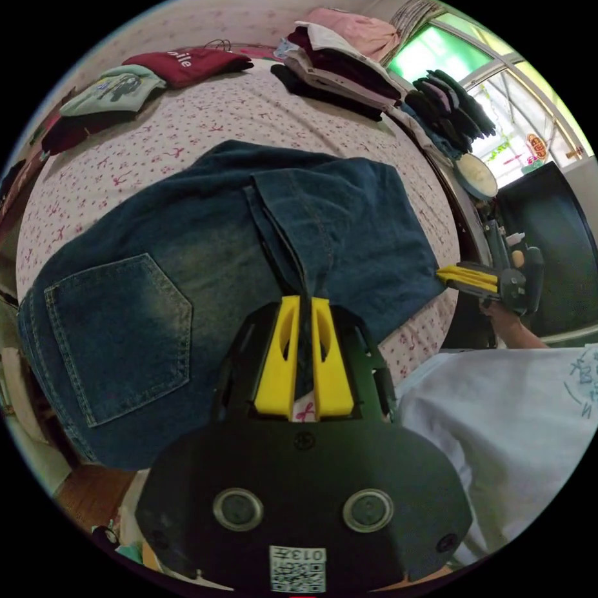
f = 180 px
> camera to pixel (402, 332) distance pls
It's 29.9 cm away.
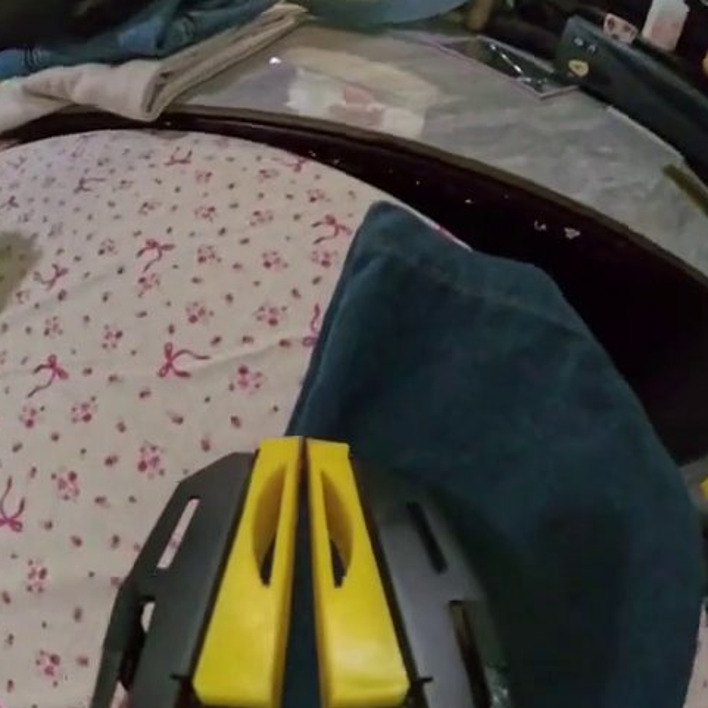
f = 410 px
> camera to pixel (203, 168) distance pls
It's 35.9 cm away.
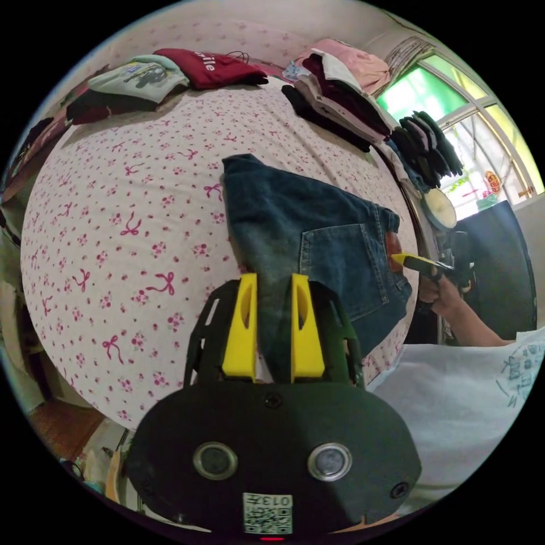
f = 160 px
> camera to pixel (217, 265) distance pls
It's 20.7 cm away.
